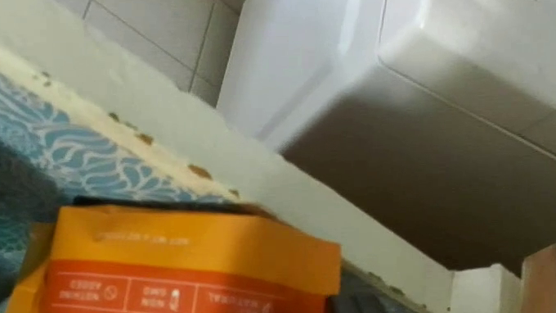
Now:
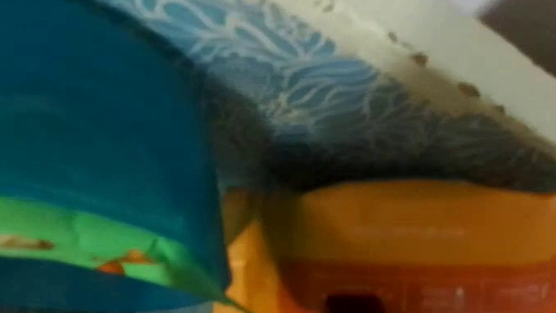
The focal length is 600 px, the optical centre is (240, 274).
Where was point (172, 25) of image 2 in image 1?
out of view
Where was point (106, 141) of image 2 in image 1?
out of view
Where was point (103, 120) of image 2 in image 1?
out of view
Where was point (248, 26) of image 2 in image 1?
out of view
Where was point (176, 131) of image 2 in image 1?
out of view
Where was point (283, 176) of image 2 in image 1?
hidden
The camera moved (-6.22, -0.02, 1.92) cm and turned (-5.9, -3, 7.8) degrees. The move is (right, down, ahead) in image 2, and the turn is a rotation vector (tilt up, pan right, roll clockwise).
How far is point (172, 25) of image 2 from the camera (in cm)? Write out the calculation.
Match in image 1: out of view, so can't triangulate
Estimated depth ≈ 12.7 cm
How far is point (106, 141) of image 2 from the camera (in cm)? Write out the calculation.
Match in image 1: out of view, so can't triangulate
Estimated depth ≈ 11.0 cm
